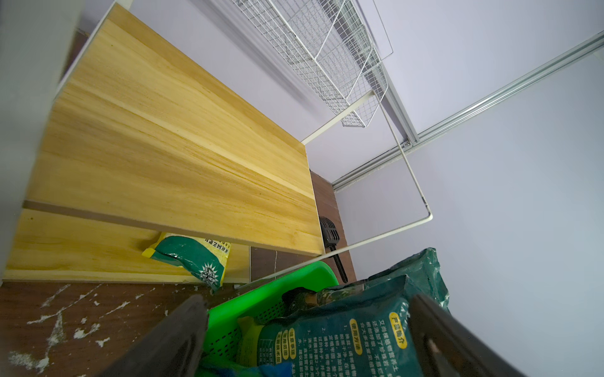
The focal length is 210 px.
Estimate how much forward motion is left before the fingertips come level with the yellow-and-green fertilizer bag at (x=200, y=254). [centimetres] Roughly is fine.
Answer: 18 centimetres
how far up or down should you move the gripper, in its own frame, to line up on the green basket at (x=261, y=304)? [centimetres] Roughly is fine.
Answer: 26 centimetres down
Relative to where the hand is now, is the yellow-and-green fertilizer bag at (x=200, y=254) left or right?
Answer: left
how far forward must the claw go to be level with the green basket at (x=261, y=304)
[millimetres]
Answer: 189 millimetres
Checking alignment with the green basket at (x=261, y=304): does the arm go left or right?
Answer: left
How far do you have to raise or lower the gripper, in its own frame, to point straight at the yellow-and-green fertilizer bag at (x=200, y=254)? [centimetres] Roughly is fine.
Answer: 14 centimetres down
